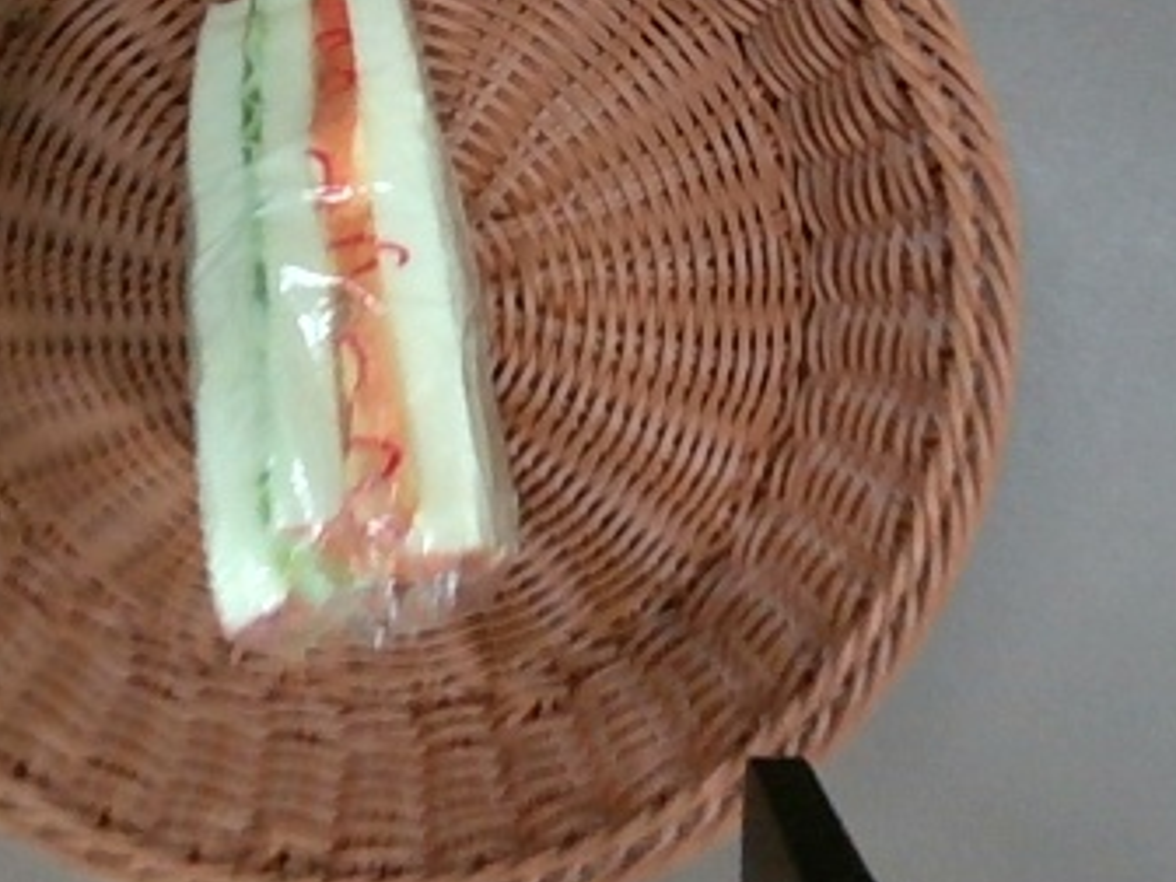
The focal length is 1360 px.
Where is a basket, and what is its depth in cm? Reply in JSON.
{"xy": [764, 271], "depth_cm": 33.9}
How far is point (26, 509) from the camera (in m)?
0.349
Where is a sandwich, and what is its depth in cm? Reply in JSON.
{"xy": [334, 285], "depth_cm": 25.6}
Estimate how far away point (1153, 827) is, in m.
0.380
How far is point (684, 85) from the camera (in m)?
0.330
